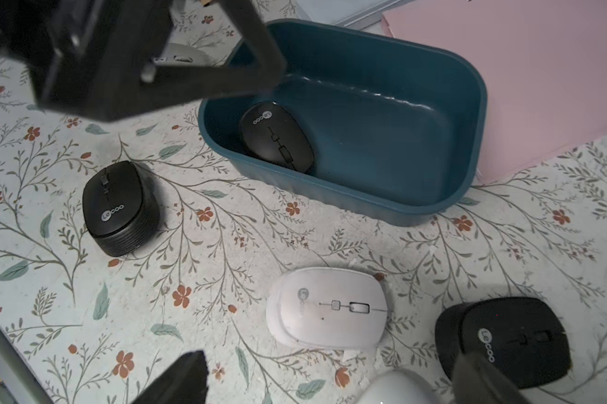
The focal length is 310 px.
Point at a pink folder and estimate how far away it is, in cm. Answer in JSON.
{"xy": [579, 57], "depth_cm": 35.9}
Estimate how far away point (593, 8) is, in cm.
38.5
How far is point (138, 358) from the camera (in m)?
0.26
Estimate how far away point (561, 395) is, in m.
0.23
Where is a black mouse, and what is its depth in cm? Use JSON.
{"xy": [120, 206], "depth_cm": 28.5}
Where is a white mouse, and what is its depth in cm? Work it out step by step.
Location: (326, 304)
Edges: (267, 305), (387, 310)
Size in pixels = sqrt((387 - 267)^2 + (310 - 305)^2) = 120 px
Actual size ≈ 9.8 cm
Distance = focal length * actual size / size in pixels = 310 * 9.8 / 120 = 25.3 cm
